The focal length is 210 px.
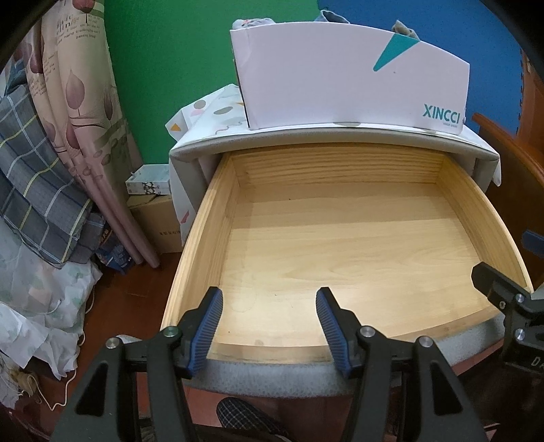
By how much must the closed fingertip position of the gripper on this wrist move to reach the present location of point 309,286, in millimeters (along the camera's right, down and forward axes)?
(44, 22, 85)

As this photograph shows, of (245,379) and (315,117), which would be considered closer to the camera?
(245,379)

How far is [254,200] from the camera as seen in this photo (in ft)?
1.044

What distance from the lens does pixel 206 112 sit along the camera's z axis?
0.279 metres

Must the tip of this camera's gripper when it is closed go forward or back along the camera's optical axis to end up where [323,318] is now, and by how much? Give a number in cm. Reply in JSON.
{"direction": "back", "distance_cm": 3.1}

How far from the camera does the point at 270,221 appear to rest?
285 millimetres

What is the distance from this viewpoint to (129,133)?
49.2 centimetres

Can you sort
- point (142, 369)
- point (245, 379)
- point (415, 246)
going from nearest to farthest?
point (142, 369), point (245, 379), point (415, 246)

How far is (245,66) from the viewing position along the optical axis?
0.466 feet

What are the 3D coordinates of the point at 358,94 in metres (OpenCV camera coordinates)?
(0.087, -0.135, 0.156)

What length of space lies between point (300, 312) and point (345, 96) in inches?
8.61

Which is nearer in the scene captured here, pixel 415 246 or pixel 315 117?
pixel 315 117

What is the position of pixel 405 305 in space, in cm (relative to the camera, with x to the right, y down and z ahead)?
(14.6, 7.6, 17.9)

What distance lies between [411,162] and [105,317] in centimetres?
95.1

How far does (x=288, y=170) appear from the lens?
310 millimetres

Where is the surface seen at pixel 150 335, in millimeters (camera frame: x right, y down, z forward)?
(-347, 296, 490)

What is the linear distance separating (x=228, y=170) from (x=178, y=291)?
0.620 ft

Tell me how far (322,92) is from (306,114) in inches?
1.10

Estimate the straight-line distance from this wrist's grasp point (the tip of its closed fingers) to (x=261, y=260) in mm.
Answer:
116

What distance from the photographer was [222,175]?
10.24 inches

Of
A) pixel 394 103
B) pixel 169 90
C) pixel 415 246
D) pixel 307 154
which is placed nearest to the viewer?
pixel 394 103

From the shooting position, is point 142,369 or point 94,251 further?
point 94,251

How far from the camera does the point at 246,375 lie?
3.30 inches

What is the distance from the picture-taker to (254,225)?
0.931 ft

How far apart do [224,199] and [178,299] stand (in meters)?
0.150

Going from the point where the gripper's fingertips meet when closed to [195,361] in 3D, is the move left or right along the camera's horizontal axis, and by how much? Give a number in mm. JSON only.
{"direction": "left", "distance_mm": 27}

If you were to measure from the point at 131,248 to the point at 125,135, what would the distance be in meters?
0.361
